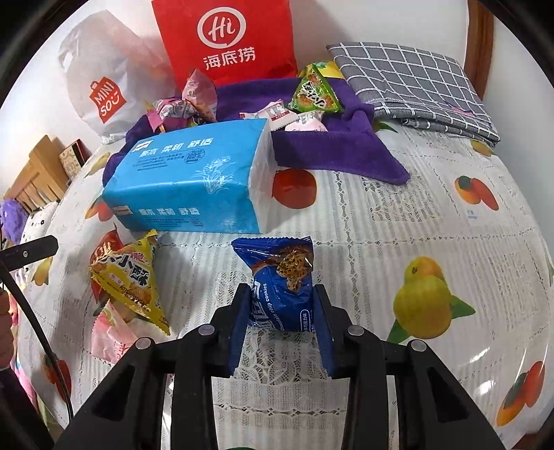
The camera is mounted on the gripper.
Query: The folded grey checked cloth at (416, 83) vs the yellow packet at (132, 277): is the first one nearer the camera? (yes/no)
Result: No
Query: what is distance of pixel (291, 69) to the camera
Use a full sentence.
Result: Pixel (291, 69) lies at roughly 11.4 inches from the camera.
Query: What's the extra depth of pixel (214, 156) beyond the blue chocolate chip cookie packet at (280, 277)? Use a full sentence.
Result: Measured from the camera, pixel (214, 156) sits behind the blue chocolate chip cookie packet at (280, 277) by 0.8 inches.
